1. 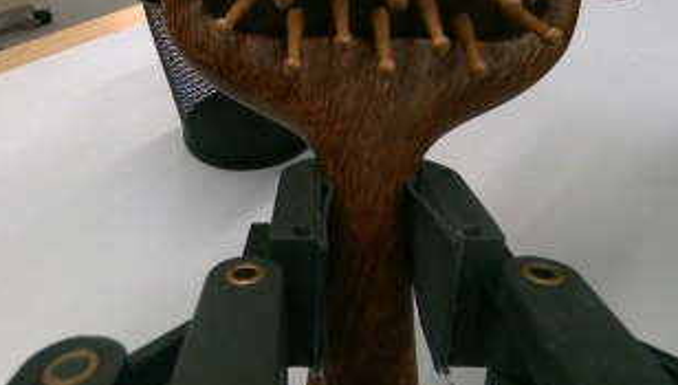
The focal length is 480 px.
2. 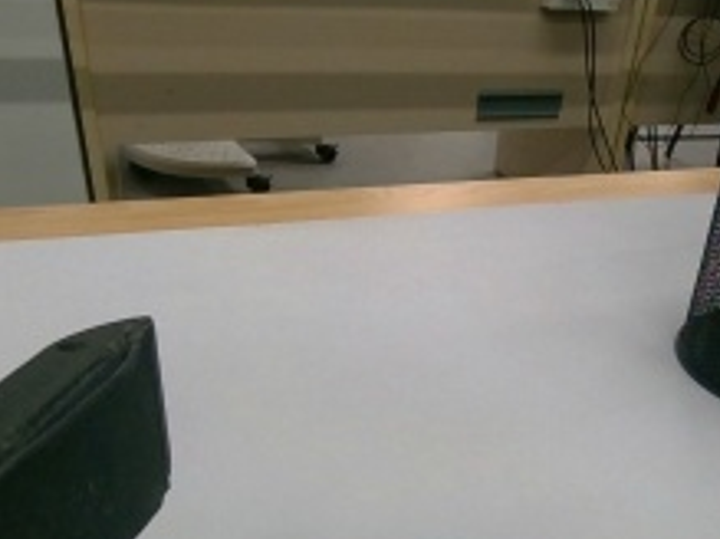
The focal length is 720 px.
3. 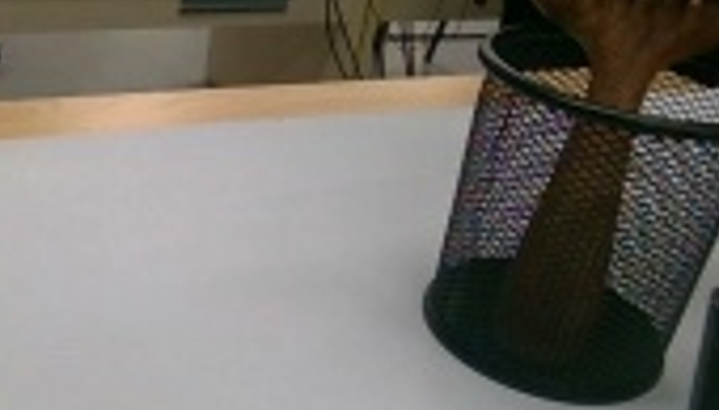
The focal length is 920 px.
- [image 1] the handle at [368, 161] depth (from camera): 9 centimetres.
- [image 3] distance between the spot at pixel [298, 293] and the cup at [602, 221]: 11 centimetres.
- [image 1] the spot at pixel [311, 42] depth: 8 centimetres.
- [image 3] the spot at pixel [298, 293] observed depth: 34 centimetres.
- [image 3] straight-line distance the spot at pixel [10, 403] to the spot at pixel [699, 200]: 21 centimetres.
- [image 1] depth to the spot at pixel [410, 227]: 9 centimetres.
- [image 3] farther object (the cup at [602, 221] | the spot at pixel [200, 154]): The spot at pixel [200, 154].
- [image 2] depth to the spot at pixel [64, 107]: 132 centimetres.
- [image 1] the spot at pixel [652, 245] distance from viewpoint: 22 centimetres.
